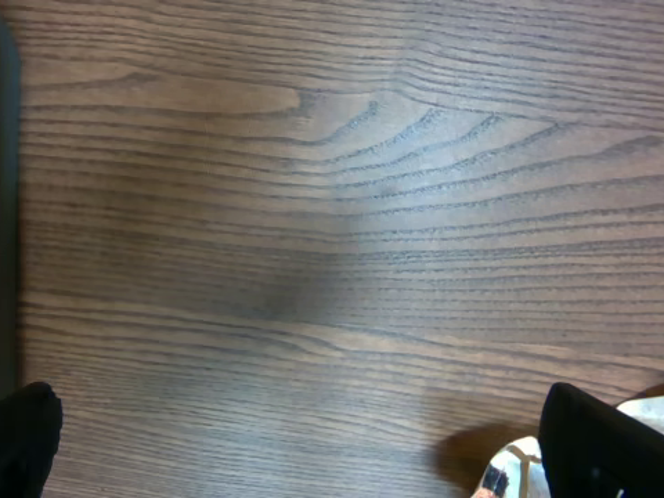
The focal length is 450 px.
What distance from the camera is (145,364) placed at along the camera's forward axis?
0.811ft

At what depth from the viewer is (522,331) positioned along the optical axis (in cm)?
26.1

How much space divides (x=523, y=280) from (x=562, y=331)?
0.127ft

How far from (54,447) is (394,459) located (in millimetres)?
219

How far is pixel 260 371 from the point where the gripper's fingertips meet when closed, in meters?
0.165

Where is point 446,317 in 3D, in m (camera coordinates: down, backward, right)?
(0.038, -0.256, 0.063)

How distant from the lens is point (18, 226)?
0.228m

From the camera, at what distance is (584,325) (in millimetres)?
263

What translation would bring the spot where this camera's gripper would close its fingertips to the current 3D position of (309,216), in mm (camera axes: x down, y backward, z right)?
(-51, -146, -4)

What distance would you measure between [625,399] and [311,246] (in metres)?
0.204

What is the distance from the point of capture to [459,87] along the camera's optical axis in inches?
9.27

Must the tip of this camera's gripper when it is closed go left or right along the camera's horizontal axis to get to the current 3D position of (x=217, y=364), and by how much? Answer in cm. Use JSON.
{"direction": "left", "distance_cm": 5.6}

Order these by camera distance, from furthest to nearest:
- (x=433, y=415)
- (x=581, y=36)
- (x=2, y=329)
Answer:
(x=433, y=415), (x=581, y=36), (x=2, y=329)

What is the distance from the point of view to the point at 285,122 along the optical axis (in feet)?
0.759

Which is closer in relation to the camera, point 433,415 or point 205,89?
point 205,89

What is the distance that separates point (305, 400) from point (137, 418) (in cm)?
9.8

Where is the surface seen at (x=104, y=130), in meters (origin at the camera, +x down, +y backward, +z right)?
(-0.062, -0.224, -0.119)

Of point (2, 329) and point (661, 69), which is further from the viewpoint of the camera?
point (661, 69)

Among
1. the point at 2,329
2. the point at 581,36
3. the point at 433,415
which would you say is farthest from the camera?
the point at 433,415

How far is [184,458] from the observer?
25.9 cm

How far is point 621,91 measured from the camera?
24.2 centimetres

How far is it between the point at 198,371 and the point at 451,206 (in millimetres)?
167

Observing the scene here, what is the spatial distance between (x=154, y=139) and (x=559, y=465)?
0.716 feet

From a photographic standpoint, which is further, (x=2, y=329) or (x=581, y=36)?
(x=581, y=36)

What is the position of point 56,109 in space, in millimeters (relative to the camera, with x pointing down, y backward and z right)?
(-72, -221, -143)

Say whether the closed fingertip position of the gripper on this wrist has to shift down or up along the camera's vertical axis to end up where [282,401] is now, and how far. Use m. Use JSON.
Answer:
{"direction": "down", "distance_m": 0.054}

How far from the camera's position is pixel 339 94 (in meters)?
0.231
